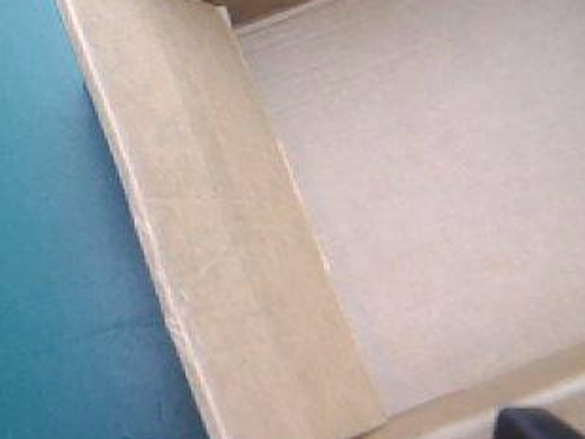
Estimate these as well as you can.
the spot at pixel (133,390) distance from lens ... 37 cm
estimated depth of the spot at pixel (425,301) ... 39 cm
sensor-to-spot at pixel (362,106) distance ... 40 cm
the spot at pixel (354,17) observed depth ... 41 cm
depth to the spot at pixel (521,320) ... 39 cm
